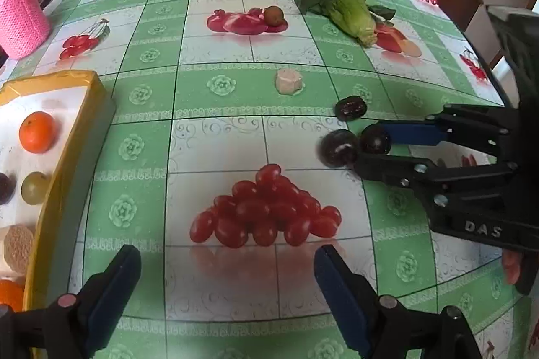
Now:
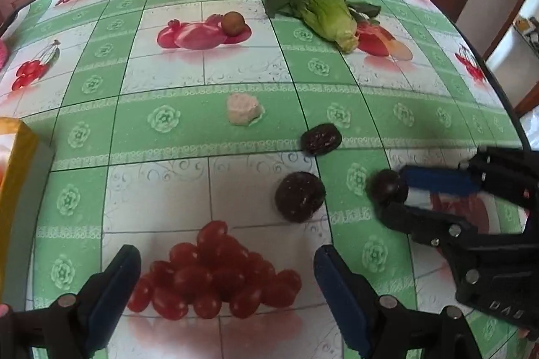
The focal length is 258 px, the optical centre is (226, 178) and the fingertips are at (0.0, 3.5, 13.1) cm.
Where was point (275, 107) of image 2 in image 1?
[313, 83]
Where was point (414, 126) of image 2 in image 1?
[422, 107]
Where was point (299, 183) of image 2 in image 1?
[339, 135]
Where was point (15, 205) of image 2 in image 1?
[81, 148]
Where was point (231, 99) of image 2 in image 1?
[280, 72]
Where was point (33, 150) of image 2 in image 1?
[101, 101]
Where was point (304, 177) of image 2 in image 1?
[343, 132]
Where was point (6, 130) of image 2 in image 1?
[72, 83]
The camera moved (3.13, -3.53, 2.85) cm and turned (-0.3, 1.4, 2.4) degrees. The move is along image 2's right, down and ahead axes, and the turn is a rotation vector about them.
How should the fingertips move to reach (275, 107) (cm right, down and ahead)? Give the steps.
Same point in image 1: (313, 83)
Lens distortion: too large to triangulate
Depth by eye ≈ 17.4 cm
Right of the camera ≈ 3.5 cm
Down from the camera ≈ -4.9 cm
From the fingertips = (right, down, depth) - fingertips = (3.5, -4.9, 17.4) - (0.0, 3.5, 13.1) = (3.5, -8.4, 4.3) cm
Between the fingers? no
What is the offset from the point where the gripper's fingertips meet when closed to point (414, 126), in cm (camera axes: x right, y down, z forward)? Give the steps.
Same point in image 1: (422, 107)
Lens distortion: too large to triangulate
Depth by eye ≈ 16.9 cm
Right of the camera ≈ 15.6 cm
Down from the camera ≈ -4.3 cm
From the fingertips = (right, down, depth) - fingertips = (15.6, -4.3, 16.9) - (0.0, 3.5, 13.1) = (15.6, -7.8, 3.8) cm
Between the fingers? no
